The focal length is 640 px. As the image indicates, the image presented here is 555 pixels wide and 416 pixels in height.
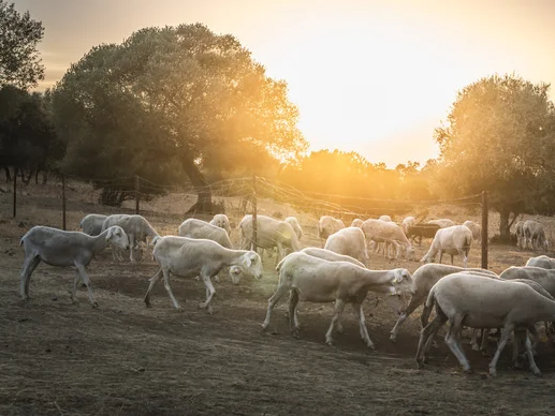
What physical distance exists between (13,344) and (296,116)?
3440 cm

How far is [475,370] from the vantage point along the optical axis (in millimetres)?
10963

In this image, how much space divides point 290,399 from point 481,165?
35.9 meters

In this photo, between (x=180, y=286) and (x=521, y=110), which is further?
(x=521, y=110)

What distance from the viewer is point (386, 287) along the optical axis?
42.4 ft

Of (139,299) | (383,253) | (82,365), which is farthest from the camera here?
(383,253)

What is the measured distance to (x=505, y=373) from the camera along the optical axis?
1077 centimetres

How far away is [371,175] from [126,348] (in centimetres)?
5547

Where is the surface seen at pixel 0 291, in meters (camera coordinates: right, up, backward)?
(-6.39, -1.92, -14.86)

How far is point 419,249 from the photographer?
34.8 metres

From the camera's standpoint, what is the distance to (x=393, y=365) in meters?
11.0

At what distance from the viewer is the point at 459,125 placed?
4466cm

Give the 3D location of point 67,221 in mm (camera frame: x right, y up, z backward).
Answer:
(-9899, -631, -30226)

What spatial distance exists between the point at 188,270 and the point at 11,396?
740 centimetres

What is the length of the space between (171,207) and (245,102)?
1071cm

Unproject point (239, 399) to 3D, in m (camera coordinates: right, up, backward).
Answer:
(-0.47, -2.42, -8.04)

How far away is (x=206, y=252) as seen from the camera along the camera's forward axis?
1504cm

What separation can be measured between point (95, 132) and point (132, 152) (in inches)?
134

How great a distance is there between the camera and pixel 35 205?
3649 centimetres

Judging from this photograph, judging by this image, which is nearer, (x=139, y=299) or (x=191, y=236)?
(x=139, y=299)

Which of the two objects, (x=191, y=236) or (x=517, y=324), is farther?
(x=191, y=236)

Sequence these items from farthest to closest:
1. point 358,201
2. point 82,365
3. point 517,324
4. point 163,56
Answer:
point 358,201, point 163,56, point 517,324, point 82,365

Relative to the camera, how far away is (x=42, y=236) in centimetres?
1436
